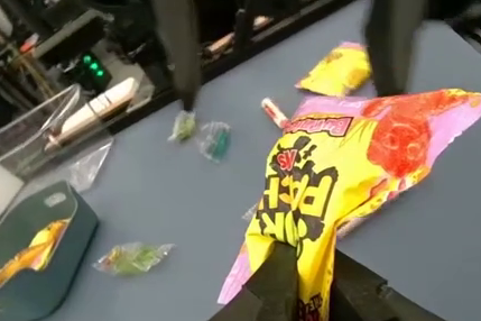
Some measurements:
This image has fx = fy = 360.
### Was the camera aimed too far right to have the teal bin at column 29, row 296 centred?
Yes.

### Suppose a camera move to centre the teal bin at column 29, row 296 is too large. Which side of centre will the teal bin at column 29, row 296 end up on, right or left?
Right.

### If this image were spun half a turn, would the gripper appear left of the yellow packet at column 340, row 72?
No.

